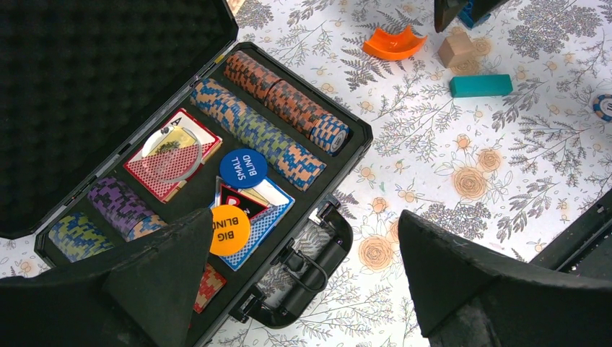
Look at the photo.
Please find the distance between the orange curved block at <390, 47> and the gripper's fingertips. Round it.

Approximately 37 cm.

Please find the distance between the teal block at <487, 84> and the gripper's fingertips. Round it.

Approximately 38 cm.

